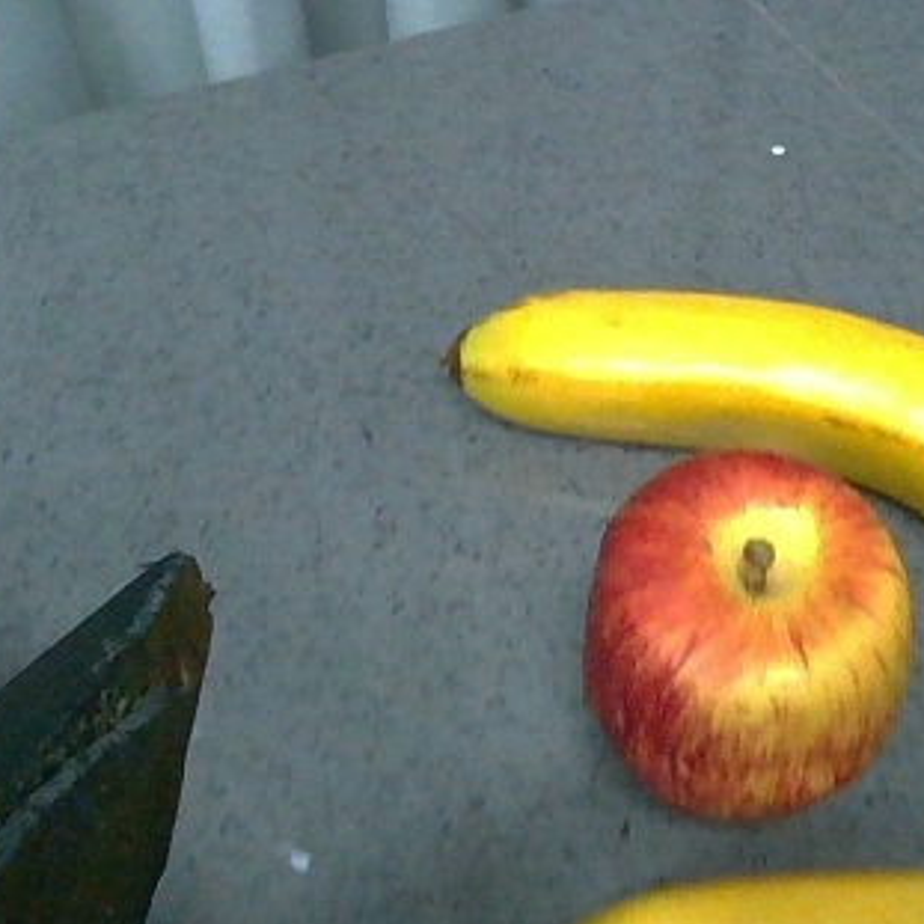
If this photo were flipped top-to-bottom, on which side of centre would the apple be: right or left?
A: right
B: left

A

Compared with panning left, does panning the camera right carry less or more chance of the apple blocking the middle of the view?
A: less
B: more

B

